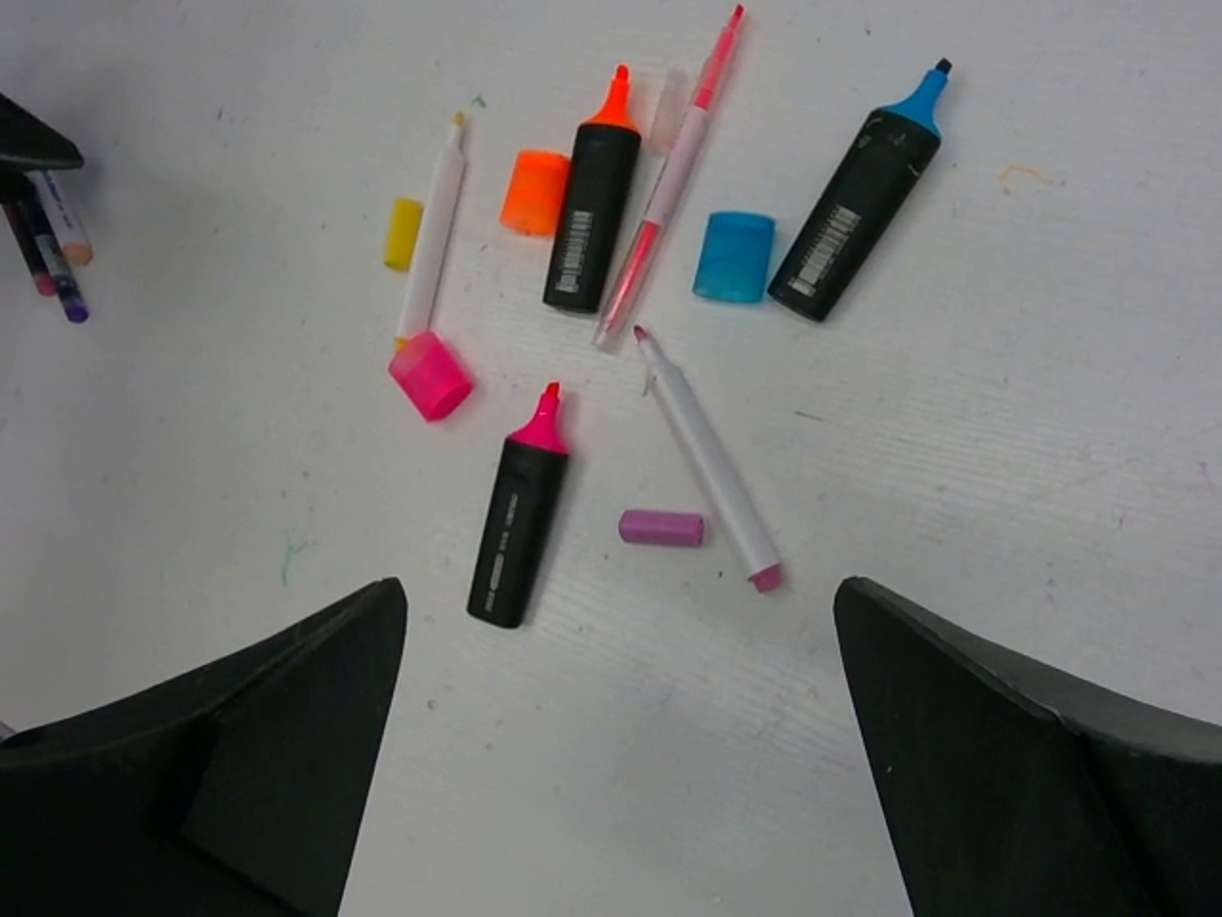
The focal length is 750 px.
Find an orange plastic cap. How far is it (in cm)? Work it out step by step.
Pixel: (531, 191)
Edge pixels: (526, 233), (544, 151)
Size in pixels = √((544 − 526)² + (233 − 151)²) = 84 px
Real size ≈ 3.4 cm
Depth = focal length × real size ÷ size in pixels = 750 × 3.4 ÷ 84 = 30.4 cm
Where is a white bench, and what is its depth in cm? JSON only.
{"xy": [955, 480], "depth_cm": 25.5}
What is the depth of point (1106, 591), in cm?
23.7
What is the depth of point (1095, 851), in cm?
6.8
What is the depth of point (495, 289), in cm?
32.3
